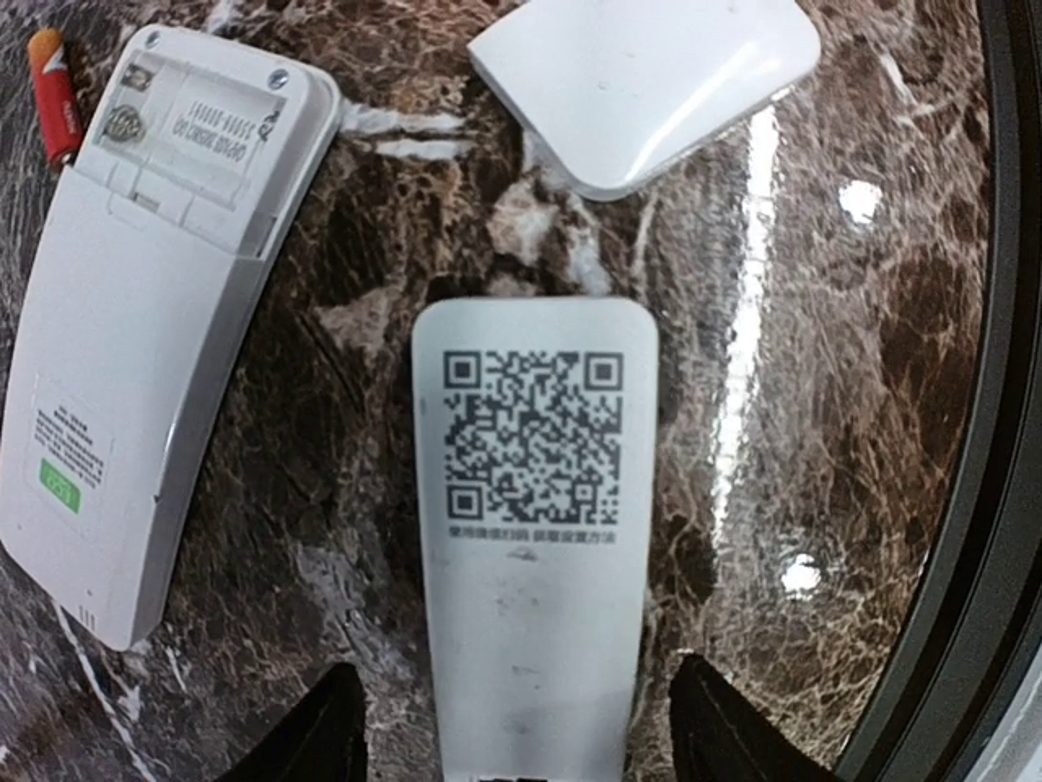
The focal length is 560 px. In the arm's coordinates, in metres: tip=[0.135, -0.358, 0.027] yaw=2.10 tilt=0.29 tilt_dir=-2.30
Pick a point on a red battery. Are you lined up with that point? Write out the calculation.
Red battery: at (59, 134)
Spot straight below the gripper: (520, 689)
Offset right in the image ≈ -0.106 m
Offset up in the image ≈ 0.116 m
Image right, in the arm's axes = (cos(yaw), sin(yaw)) = (cos(2.10), sin(2.10)) = (-0.505, 0.863)
Image up, in the arm's axes = (-sin(yaw), cos(yaw)) = (-0.863, -0.505)
Move = offset right · image right + offset up · image up = -0.106 · (-0.505, 0.863) + 0.116 · (-0.863, -0.505) = (-0.047, -0.150) m
Goal = tip + move = (0.135, -0.358) + (-0.047, -0.150) = (0.088, -0.508) m
Distance to move = √((-0.047)² + (-0.150)²) = 0.157 m
Lined up (within 0.02 m)? 0.157 ≥ 0.02, so no
